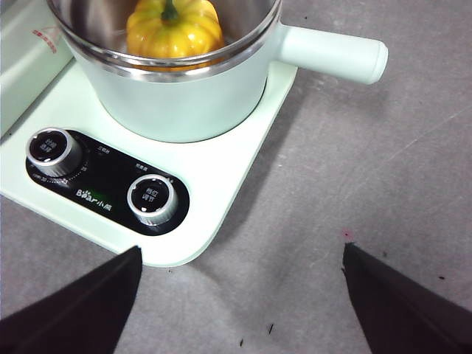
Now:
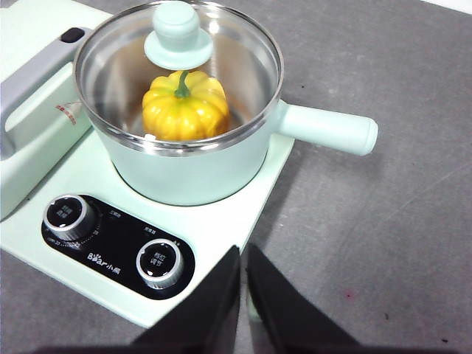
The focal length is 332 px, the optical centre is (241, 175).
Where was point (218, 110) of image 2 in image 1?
[211, 36]
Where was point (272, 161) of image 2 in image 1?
[271, 96]
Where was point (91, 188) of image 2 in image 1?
[76, 123]
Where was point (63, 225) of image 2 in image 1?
[47, 159]
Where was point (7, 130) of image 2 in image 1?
out of view
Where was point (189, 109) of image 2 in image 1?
[179, 33]
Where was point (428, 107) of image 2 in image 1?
[440, 41]
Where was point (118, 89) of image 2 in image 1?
[101, 12]
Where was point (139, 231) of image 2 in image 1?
[129, 167]
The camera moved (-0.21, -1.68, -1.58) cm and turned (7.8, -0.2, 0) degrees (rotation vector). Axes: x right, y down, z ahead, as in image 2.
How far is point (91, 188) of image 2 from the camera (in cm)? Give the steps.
Same point in image 1: (76, 123)
Lens distortion: small
Corrected for the turn = (76, 123) rotated by (-7.8, 0.2, 0) degrees = (79, 169)
Shift in y = 169 - 188 = -19 px
Pixels from centre = 169 - 175 = -6 px
Depth = (focal length * move down - pixels from centre * move ahead) / shift = (332 * (-1.68) - (-6) * (-1.58)) / (-19) = (-557.76 - 9.48) / (-19) = -567.24 / (-19) = 29.9 cm
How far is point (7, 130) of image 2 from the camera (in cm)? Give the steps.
Same point in image 1: out of view, so can't triangulate
Depth by eye ~ 26.9 cm
